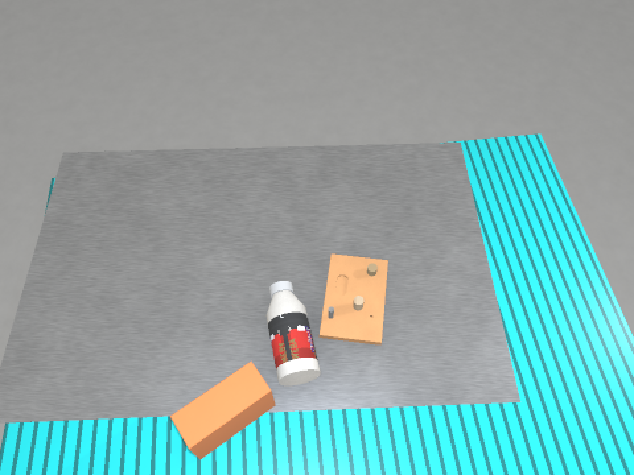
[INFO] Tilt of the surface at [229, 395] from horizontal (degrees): 0°
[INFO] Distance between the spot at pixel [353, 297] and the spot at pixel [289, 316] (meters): 0.10 m
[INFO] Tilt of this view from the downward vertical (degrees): 32°
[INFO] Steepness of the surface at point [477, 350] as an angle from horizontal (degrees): 0°
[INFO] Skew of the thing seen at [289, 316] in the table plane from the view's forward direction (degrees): 12°
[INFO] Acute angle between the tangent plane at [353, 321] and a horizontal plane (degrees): 0°
